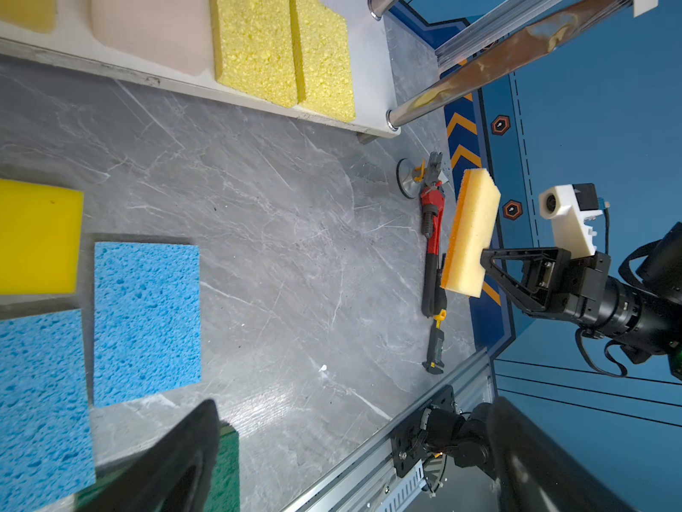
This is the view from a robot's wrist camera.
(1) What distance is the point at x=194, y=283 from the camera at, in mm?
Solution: 279
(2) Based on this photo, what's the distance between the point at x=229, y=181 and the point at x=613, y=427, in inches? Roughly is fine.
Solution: 33
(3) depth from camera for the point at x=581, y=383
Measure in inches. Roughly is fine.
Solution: 24
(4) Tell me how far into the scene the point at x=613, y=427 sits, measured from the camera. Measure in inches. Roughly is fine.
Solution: 22
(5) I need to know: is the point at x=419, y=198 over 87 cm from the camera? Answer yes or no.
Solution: No.
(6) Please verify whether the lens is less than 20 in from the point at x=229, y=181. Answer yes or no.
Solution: Yes.
